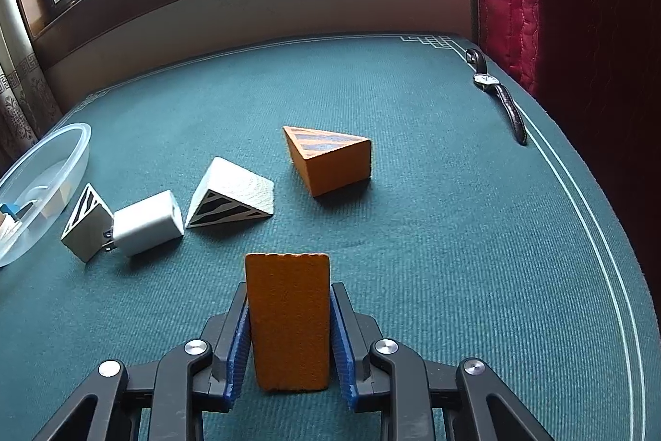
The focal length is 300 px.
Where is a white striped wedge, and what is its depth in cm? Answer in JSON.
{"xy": [232, 195], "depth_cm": 16.2}
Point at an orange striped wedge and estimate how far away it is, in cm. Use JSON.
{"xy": [331, 160], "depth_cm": 16.1}
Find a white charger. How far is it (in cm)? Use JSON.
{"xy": [147, 222], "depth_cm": 15.8}
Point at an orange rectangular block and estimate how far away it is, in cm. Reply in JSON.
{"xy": [287, 317], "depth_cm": 10.1}
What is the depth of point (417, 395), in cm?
5.6
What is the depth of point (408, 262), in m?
0.136
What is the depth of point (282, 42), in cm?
41.0
